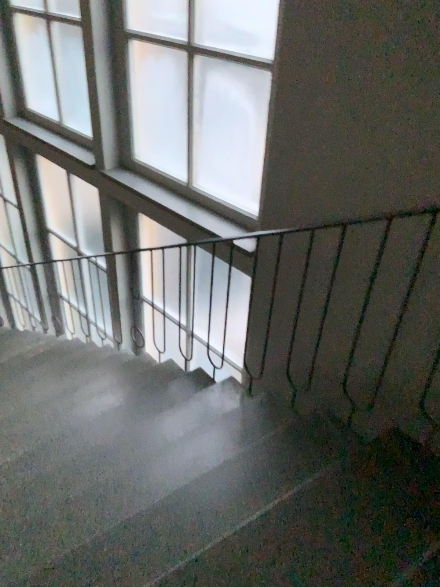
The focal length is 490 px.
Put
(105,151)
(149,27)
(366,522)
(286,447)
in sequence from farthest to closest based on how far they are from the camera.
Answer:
1. (105,151)
2. (149,27)
3. (286,447)
4. (366,522)

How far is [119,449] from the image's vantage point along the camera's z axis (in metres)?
2.20

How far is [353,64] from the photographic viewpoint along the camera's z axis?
73.7 inches

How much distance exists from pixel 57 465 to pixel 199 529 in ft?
2.92

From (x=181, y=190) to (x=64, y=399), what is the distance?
1.54 meters

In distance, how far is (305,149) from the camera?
7.15ft

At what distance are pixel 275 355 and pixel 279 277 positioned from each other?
16.2 inches

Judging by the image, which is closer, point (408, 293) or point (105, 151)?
point (408, 293)

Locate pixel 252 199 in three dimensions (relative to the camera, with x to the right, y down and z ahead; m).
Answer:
(0.19, -0.51, 2.84)

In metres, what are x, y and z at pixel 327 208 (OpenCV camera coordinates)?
(0.49, -0.35, 2.21)

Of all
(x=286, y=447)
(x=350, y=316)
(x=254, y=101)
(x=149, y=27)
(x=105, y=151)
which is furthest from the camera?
(x=105, y=151)

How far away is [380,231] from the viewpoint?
7.02 feet

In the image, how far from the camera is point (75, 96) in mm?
3980

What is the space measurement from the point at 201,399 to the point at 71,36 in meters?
3.00

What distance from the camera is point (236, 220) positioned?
2988mm

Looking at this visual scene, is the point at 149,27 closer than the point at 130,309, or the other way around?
the point at 149,27

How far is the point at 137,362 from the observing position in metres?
3.56

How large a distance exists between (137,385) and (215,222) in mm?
1110

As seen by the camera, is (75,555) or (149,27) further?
(149,27)

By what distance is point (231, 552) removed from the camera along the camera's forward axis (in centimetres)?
135

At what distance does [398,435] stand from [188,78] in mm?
2258

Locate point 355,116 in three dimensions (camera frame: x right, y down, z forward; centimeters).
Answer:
(54, -67, 194)

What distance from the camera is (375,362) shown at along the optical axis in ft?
7.71
